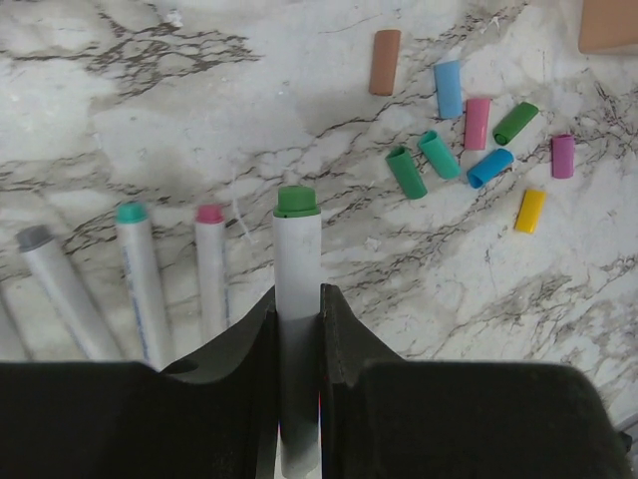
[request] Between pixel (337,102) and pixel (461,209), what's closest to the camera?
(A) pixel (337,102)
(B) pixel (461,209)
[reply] A
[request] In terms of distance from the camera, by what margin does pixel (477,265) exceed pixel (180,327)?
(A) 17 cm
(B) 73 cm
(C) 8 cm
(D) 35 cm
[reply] C
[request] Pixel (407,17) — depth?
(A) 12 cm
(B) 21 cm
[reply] B
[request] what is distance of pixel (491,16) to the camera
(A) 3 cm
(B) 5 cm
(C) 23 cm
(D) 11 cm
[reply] C
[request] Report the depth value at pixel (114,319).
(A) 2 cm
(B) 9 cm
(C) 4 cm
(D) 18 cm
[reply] D
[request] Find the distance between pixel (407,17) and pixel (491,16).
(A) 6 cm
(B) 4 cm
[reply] A
